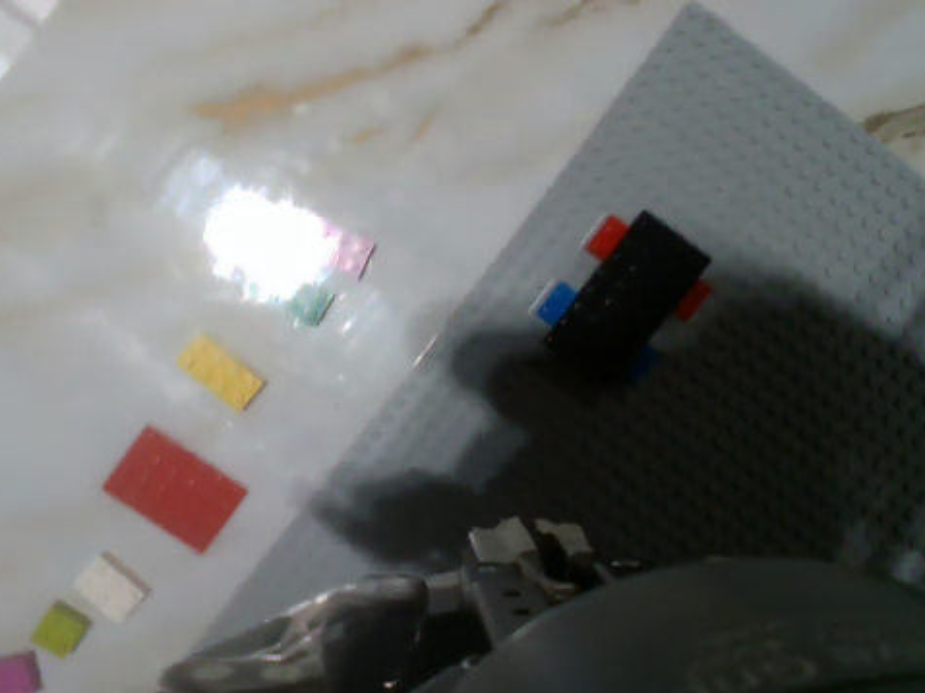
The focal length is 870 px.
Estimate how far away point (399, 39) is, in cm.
33.4
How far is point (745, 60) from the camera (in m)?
0.336
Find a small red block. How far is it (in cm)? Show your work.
Pixel: (179, 492)
Edge pixels: (125, 456), (225, 522)
Apparent size = √((225 - 125)² + (522 - 456)²) = 120 px
True size ≈ 4.7 cm
Depth = focal length × true size / apparent size = 870 × 4.7 / 120 = 34.1 cm
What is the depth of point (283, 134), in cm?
33.6
